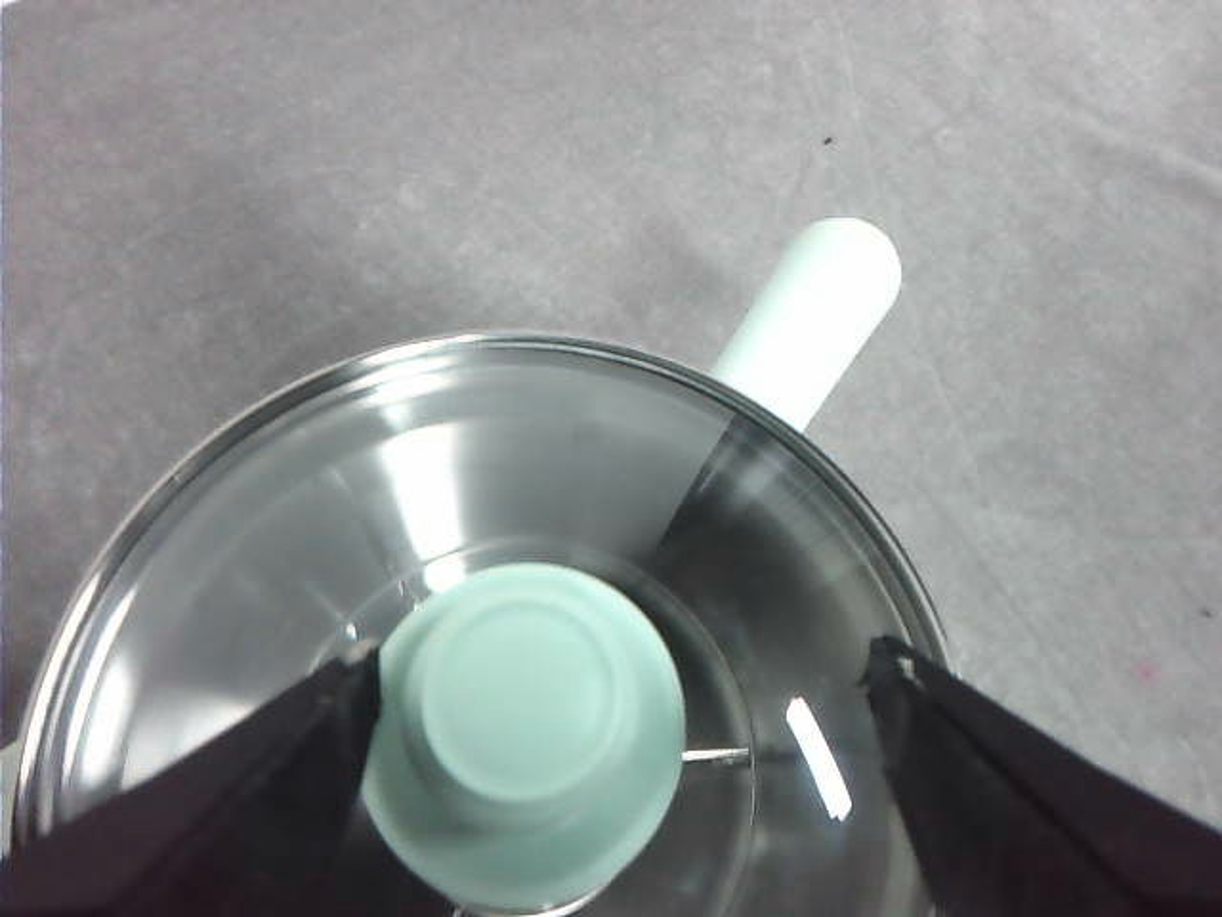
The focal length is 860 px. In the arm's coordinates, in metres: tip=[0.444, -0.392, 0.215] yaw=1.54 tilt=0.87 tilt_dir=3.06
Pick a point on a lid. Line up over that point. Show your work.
Lid: at (422, 467)
Spot straight below the gripper: (632, 667)
Error right in the picture ≈ -0.041 m
Error up in the picture ≈ 0.052 m
Picture right, in the arm's axes = (cos(yaw), sin(yaw)) = (cos(1.54), sin(1.54)) = (0.031, 1.000)
Picture up, in the arm's axes = (-sin(yaw), cos(yaw)) = (-1.000, 0.031)
Move = error right · picture right + error up · picture up = -0.041 · (0.031, 1.000) + 0.052 · (-1.000, 0.031) = (-0.053, -0.039) m
New position = tip + move = (0.444, -0.392) + (-0.053, -0.039) = (0.391, -0.431) m
Length of the move = √((-0.053)² + (-0.039)²) = 0.066 m
Lined up before moving (within 0.02 m)? 0.066 ≥ 0.02, so no
